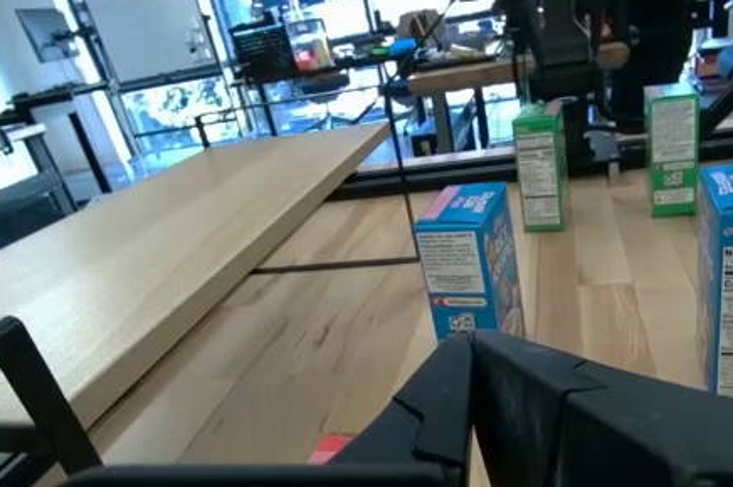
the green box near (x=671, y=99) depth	50.2 centimetres
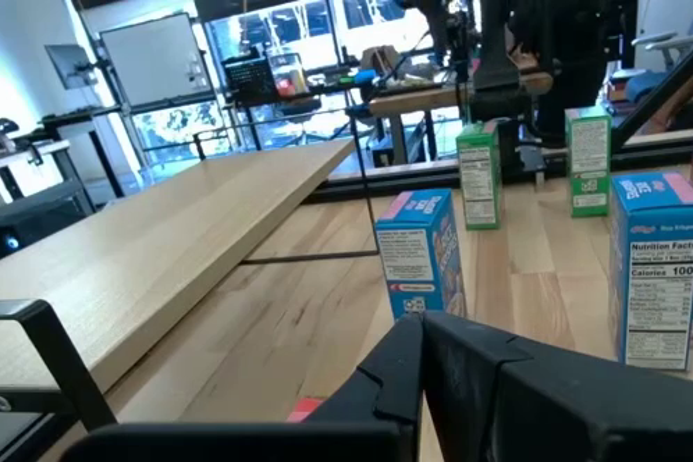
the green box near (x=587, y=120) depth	50.2 centimetres
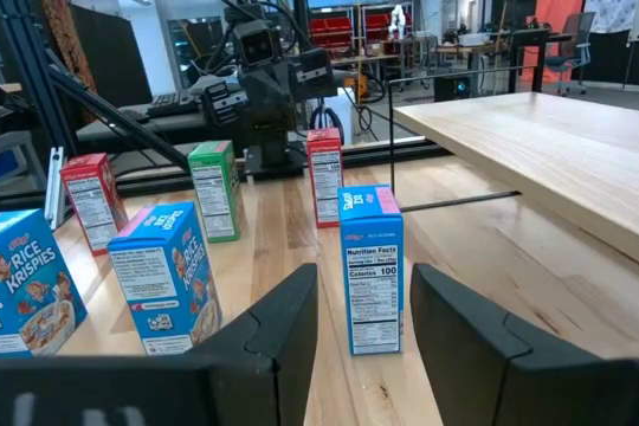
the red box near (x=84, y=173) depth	48.2 centimetres
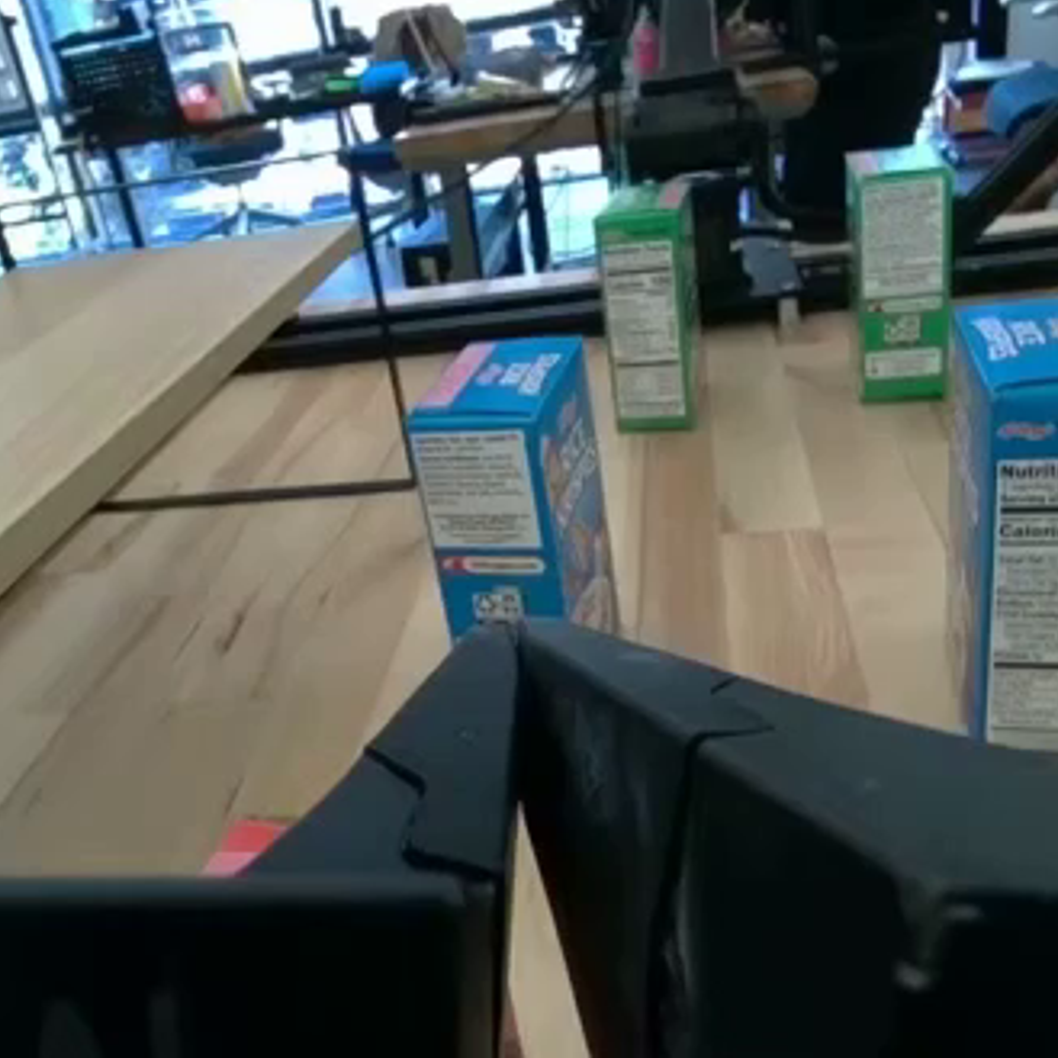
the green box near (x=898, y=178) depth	50.2 centimetres
